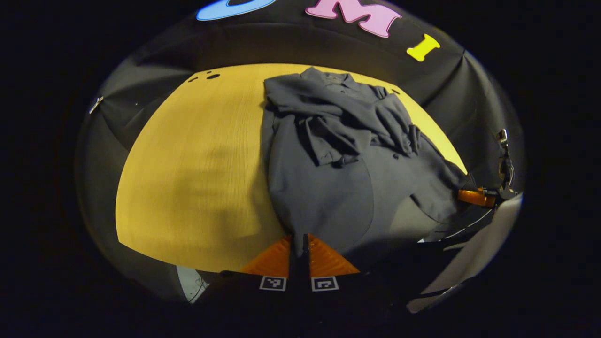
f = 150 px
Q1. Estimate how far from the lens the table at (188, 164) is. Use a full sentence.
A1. The estimated depth of the table at (188, 164) from the camera is 0.194 meters.

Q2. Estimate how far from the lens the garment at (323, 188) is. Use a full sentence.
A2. The estimated depth of the garment at (323, 188) from the camera is 0.197 meters.

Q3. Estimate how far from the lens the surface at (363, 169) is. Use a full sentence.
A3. The estimated depth of the surface at (363, 169) from the camera is 0.224 meters.

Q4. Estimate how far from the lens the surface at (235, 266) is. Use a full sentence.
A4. The estimated depth of the surface at (235, 266) from the camera is 0.129 meters.

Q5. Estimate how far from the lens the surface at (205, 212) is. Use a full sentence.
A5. The estimated depth of the surface at (205, 212) from the camera is 0.161 meters.

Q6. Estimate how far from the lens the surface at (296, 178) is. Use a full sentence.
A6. The estimated depth of the surface at (296, 178) from the camera is 0.194 meters.

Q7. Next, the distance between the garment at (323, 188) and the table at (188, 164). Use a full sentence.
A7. In the real scene, the garment at (323, 188) and the table at (188, 164) are separated by 0.216 meters, point to point.

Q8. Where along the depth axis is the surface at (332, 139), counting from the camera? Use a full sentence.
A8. The range from the camera to the surface at (332, 139) is 0.224 meters.

